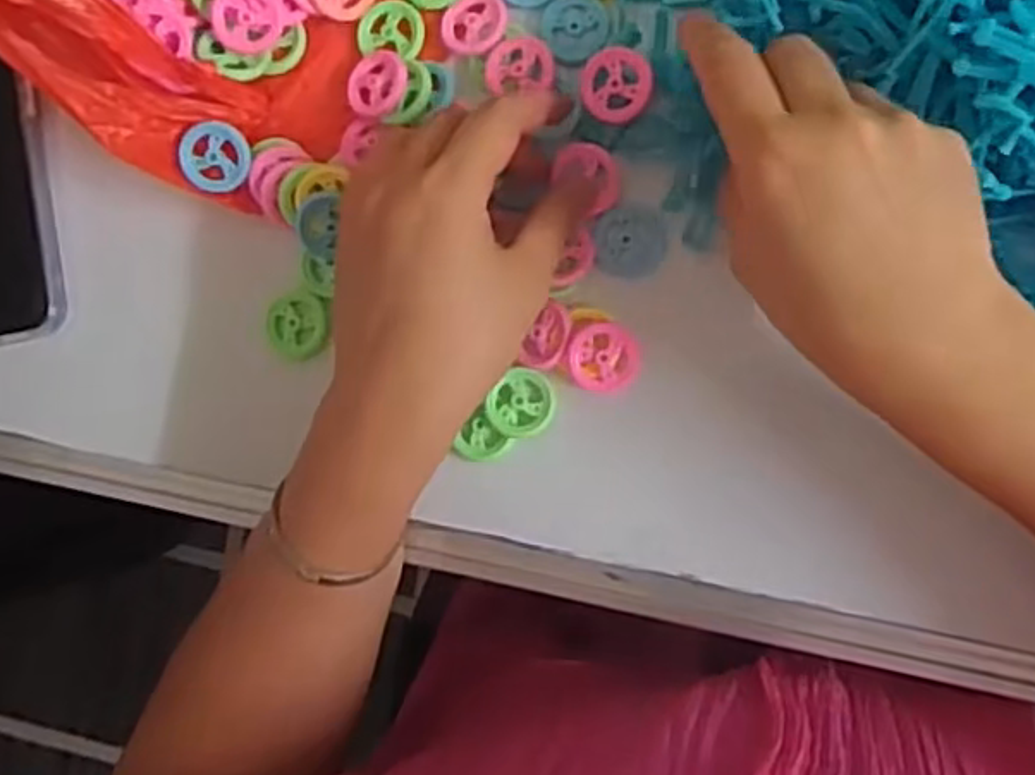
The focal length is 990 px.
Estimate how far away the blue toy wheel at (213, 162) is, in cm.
42.2
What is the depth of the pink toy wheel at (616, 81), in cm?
40.8
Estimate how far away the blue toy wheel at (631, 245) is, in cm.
41.1
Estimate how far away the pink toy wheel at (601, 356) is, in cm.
40.6
